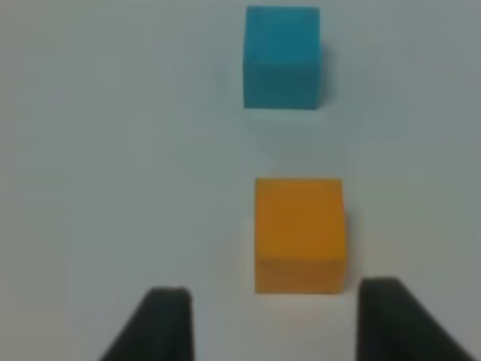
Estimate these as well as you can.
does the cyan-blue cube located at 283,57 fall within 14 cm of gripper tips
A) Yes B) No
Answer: B)
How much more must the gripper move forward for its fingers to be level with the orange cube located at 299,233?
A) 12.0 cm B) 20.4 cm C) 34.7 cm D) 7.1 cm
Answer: B)
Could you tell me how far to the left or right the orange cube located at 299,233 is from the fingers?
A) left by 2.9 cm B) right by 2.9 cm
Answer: B)
